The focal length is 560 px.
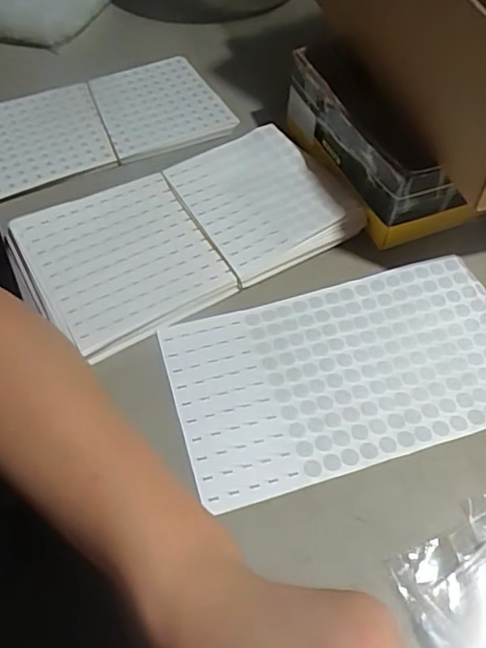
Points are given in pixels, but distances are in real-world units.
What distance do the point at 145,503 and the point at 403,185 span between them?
0.256 m

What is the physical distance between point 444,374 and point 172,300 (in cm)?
18.4

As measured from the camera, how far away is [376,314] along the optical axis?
39.1cm

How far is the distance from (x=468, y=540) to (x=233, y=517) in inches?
4.87

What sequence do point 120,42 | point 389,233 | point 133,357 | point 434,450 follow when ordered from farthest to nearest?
1. point 120,42
2. point 389,233
3. point 133,357
4. point 434,450

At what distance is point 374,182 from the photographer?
1.289 ft

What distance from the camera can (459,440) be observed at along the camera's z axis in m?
0.335

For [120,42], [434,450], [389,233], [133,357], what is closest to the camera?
[434,450]

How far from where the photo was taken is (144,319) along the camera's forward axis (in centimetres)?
37.4

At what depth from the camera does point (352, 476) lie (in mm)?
323

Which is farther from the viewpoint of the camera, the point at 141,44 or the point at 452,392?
the point at 141,44

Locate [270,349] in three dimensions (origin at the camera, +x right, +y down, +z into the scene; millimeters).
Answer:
(18, 17, 376)

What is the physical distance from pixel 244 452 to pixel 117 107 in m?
0.449

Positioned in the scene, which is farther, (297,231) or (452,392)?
(297,231)

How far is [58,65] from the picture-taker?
665mm

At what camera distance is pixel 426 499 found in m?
0.316

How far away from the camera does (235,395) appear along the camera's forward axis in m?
0.356

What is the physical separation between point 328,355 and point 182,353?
0.097 m

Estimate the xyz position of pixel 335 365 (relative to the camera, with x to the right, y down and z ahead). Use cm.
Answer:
(6.0, 2.6, 36.6)

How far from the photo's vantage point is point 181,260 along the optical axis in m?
0.400

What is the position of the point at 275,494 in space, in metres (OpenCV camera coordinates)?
(0.018, 0.094, 0.319)

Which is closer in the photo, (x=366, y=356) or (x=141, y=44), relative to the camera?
(x=366, y=356)

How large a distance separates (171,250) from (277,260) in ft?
0.256
